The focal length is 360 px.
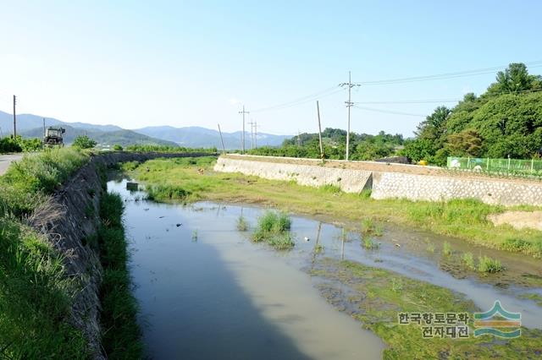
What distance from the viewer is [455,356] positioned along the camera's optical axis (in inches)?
288

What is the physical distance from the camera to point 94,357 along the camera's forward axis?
4.83 m

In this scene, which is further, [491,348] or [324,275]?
[324,275]

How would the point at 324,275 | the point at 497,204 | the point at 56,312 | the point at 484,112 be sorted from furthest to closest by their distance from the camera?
the point at 484,112 → the point at 497,204 → the point at 324,275 → the point at 56,312

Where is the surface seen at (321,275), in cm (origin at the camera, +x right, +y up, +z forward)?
(164, -312, 1177)

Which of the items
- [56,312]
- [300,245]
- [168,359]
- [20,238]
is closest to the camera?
[56,312]

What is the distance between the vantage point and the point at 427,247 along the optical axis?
1490cm

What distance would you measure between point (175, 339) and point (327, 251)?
7800 millimetres

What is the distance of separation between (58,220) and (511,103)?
47.3m

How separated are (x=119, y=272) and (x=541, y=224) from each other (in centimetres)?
1680

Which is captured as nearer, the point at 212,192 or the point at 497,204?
the point at 497,204

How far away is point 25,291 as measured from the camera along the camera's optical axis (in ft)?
14.0

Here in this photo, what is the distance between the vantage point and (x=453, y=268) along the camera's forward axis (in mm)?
12539

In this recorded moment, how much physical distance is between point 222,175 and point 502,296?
35590mm

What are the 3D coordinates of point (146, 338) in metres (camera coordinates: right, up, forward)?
(-2.72, -3.46, 7.88)

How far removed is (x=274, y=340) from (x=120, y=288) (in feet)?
12.4

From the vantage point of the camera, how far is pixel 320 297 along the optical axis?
10211 millimetres

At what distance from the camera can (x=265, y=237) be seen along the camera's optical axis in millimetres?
16312

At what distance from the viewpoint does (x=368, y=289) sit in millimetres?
10625

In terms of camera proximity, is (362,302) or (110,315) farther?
(362,302)

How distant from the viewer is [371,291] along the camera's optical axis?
10492 mm

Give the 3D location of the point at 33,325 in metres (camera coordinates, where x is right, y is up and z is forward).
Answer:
(-2.61, -1.61, 3.98)

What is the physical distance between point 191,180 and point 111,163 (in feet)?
66.6
